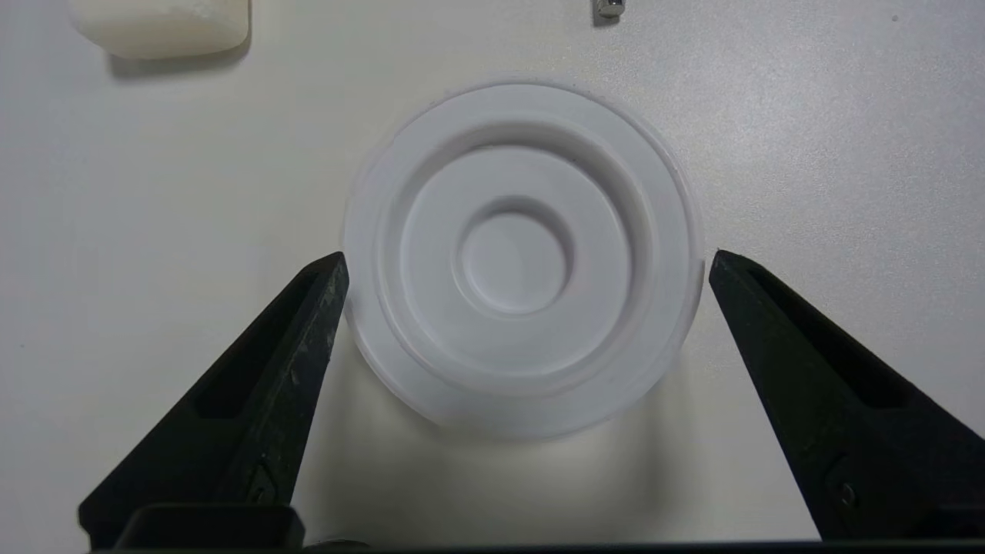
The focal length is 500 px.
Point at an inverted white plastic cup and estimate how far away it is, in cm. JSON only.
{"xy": [522, 262], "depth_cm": 15.7}
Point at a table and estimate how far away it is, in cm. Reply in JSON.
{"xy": [846, 115], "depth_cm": 15.4}
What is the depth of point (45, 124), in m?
0.22
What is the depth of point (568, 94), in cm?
13.6
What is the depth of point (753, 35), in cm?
15.9
